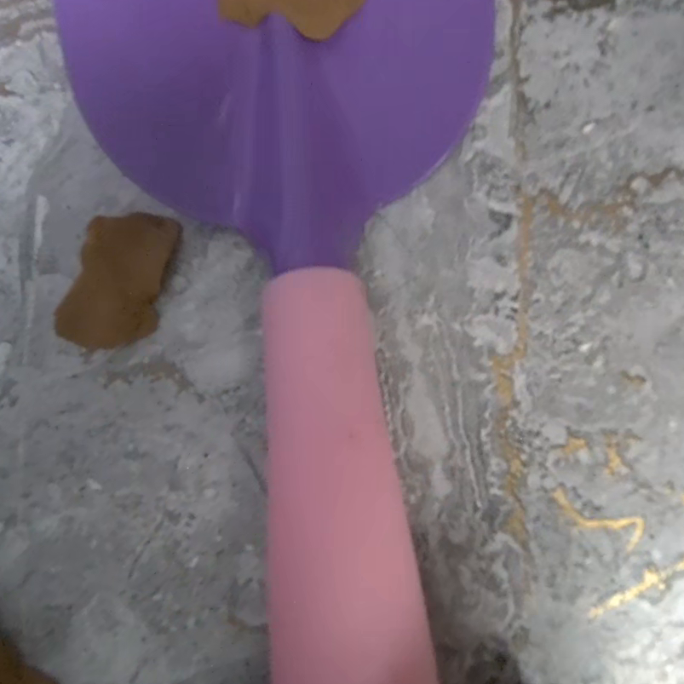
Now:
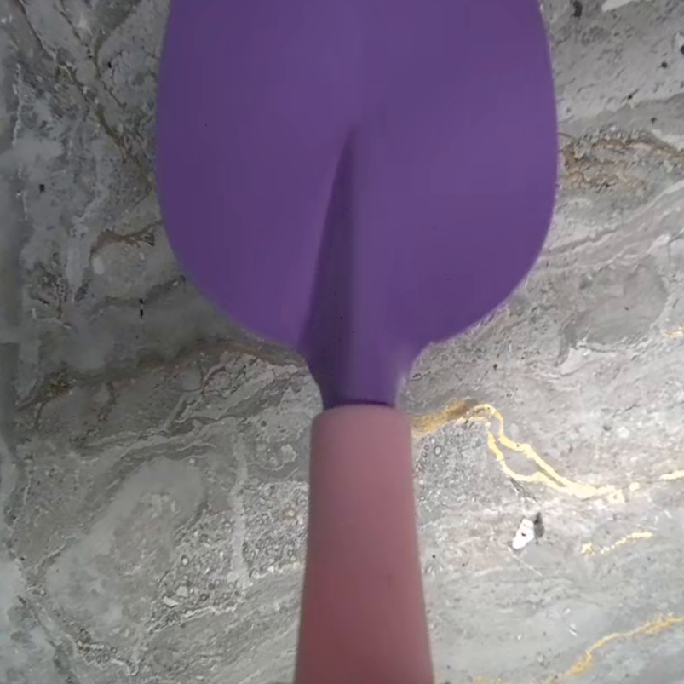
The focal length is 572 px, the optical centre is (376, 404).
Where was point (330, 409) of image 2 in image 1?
moved
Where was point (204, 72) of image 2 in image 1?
moved
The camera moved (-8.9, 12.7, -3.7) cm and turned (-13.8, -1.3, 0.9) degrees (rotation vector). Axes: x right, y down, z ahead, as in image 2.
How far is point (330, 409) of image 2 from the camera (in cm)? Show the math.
In image 1: it moved, so can't triangulate
Depth: about 9.7 cm
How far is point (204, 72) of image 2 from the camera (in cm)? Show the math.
In image 1: it moved, so can't triangulate
Depth: about 10.4 cm
